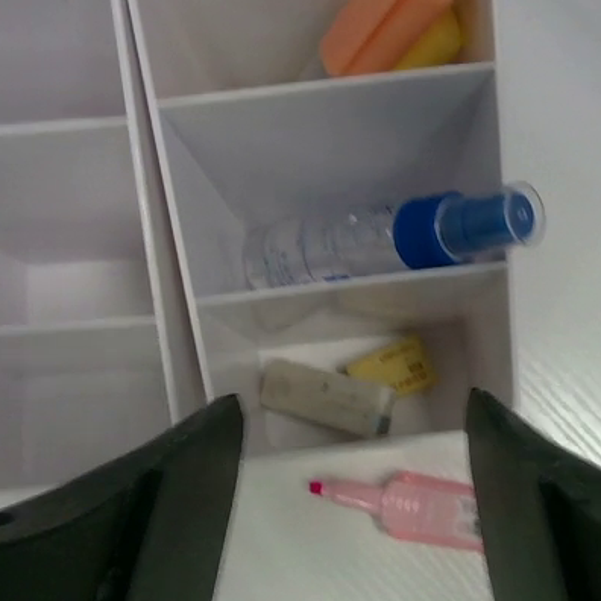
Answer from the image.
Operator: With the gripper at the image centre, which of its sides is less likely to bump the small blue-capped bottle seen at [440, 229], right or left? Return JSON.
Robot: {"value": "left"}
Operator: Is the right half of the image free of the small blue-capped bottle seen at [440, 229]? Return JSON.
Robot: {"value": "no"}
